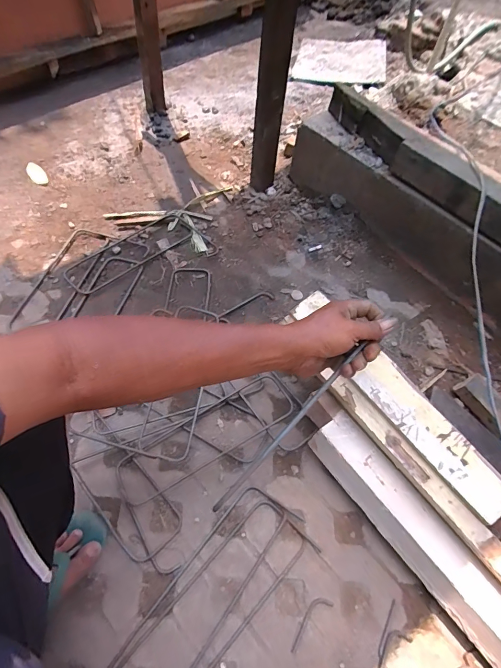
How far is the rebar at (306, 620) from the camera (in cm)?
58.3
